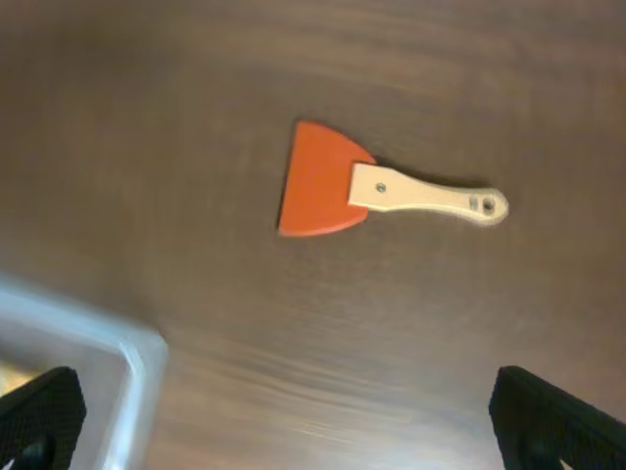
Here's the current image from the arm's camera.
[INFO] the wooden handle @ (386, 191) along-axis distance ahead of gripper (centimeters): 25.9
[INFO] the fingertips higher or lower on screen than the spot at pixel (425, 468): higher
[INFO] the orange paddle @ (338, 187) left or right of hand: right
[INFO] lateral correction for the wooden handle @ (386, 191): right
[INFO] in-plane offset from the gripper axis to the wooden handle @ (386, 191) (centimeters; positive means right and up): 8.5, -4.1
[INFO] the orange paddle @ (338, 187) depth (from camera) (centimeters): 35.4
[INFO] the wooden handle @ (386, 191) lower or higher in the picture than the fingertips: higher
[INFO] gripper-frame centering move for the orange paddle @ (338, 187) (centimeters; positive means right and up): 4.6, -4.1
